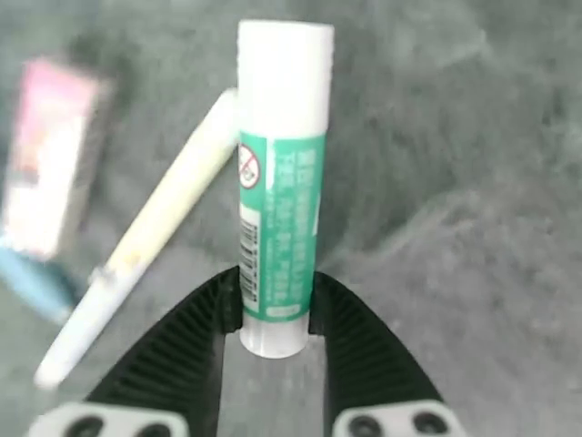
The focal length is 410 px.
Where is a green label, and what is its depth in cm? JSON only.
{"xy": [280, 173], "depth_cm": 9.5}
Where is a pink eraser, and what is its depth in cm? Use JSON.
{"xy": [50, 156], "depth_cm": 11.4}
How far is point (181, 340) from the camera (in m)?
0.095
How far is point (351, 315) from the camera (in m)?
0.109
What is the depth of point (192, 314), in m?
0.104
